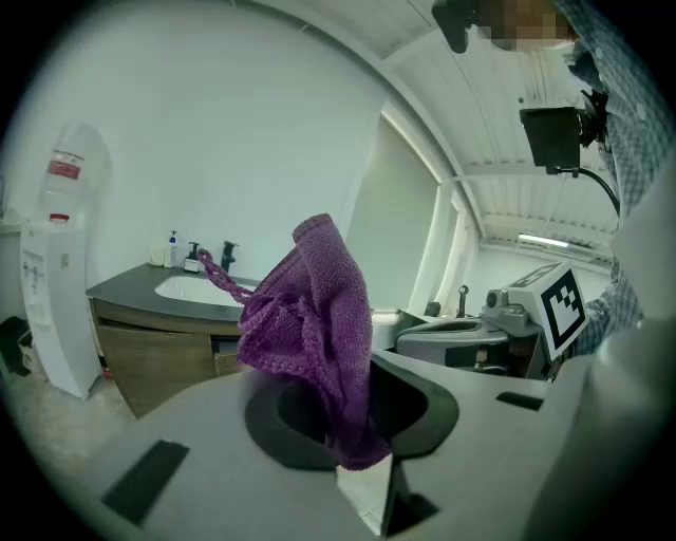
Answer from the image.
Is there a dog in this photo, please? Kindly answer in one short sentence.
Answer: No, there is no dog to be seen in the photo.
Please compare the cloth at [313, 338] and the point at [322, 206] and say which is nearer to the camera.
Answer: cloth at [313, 338]
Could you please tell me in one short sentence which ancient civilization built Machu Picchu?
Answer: Machu Picchu was built by the Inca civilization.
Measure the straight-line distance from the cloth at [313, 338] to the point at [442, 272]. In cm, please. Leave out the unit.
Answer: 331.8
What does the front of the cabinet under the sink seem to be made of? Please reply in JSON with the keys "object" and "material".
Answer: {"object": "cabinet front", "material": "wood or wood-look panel"}
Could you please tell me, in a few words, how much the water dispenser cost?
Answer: Sorry, the photo can't tell.
